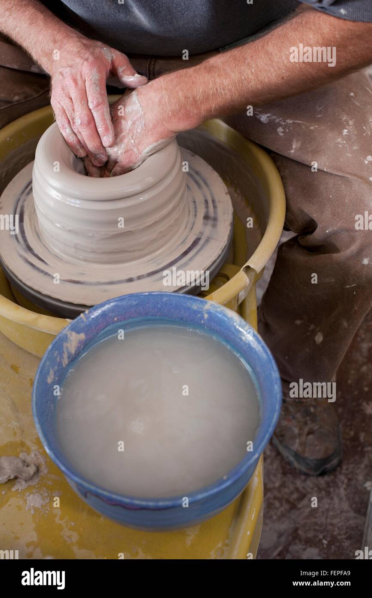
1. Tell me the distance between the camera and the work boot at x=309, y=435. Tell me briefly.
Roughly 161 centimeters.
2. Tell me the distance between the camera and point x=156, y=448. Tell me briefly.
Roughly 107 centimeters.
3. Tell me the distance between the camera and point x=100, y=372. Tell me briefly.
Roughly 112 centimeters.
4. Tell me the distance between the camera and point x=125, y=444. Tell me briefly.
Roughly 107 centimeters.
